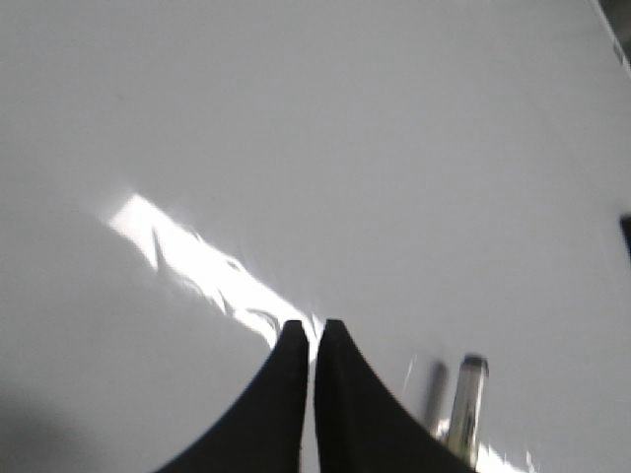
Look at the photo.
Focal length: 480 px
(1) What distance is there between the surface at (372, 121) and the surface at (205, 132)?
Solution: Just about 0.112 metres.
(2) Tell me how far into the scene the surface at (569, 215) sits, measured from the camera.
Solution: About 0.422 metres.
(3) Which is the closer of the two, the surface at (281, 241) or the surface at (599, 343)?
Solution: Pretty sure it's the surface at (281, 241).
(4) Find the distance between the surface at (569, 215) and the surface at (61, 422).
Solution: Somewhere around 0.405 metres.
